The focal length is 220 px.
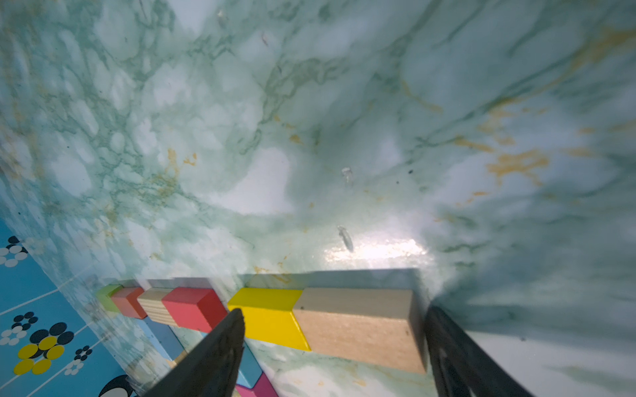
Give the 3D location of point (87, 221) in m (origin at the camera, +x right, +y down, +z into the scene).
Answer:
(-0.259, 0.026, 0.236)

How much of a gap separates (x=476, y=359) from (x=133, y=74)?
187 millimetres

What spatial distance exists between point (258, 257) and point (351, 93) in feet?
0.33

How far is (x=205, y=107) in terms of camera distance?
4.07 inches

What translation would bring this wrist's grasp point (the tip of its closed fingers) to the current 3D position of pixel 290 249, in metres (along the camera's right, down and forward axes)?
(-0.021, -0.024, 0.022)

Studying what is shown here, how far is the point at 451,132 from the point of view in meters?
0.07

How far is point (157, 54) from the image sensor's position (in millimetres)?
104

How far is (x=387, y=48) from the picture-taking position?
6.6 centimetres

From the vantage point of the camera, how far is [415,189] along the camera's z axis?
7.8 centimetres

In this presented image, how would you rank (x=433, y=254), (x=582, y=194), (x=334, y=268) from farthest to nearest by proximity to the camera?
(x=334, y=268)
(x=433, y=254)
(x=582, y=194)

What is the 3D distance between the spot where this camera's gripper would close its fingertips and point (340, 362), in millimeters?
64

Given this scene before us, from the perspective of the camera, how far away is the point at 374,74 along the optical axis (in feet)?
0.23

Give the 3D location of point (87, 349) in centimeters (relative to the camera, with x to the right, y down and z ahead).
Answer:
(-63.6, 37.9, 58.2)

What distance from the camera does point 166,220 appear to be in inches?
6.36

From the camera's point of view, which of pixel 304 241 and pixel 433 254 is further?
pixel 304 241

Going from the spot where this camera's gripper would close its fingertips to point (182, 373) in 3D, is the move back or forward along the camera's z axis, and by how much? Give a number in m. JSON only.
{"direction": "back", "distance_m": 0.035}

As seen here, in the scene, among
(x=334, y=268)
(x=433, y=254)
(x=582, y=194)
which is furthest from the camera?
(x=334, y=268)

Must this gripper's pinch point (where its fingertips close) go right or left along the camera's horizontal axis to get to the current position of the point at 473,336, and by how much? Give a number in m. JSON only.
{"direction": "right", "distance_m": 0.058}

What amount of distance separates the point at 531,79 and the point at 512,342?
88 mm

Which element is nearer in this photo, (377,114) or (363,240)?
(377,114)

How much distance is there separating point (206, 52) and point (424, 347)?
5.80 inches

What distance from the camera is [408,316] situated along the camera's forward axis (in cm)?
8.5

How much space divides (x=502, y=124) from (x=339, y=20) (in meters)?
0.06

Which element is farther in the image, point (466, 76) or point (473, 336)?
point (473, 336)

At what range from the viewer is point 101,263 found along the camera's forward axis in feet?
0.91

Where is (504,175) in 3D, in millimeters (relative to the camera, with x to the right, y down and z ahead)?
(52, -5, 66)

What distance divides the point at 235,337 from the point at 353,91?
9.6cm
